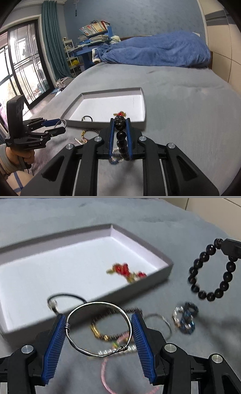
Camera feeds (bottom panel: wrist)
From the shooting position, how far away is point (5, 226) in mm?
370

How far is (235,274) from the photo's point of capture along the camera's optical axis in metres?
0.394

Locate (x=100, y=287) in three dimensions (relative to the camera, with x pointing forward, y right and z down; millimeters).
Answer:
(261, -32, -14)

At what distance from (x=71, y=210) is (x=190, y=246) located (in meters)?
0.433

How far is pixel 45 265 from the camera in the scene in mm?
273

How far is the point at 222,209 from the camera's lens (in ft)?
3.476

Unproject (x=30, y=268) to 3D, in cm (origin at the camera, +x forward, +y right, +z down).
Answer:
(25.9, -16.0, -4.6)

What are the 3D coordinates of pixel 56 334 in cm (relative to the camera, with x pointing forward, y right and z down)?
(9.3, -3.8, 2.4)

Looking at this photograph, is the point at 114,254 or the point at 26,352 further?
the point at 114,254

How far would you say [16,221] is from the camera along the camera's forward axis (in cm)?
40.5

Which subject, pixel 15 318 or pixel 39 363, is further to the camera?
pixel 15 318

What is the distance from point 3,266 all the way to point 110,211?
0.470 m

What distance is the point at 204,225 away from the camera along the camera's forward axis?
69.9 centimetres

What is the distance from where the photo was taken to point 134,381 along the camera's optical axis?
0.164 m

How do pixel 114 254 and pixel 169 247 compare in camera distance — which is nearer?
pixel 114 254

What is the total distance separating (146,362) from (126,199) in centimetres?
94.0

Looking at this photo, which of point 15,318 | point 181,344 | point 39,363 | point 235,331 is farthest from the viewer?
point 235,331

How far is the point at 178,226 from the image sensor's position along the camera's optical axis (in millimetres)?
597

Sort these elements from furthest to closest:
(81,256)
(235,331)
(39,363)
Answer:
1. (81,256)
2. (235,331)
3. (39,363)

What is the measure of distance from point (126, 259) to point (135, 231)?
0.586 ft

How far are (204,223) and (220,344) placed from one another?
0.721 m

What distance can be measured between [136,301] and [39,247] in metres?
0.214

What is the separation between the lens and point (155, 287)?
28.8 cm
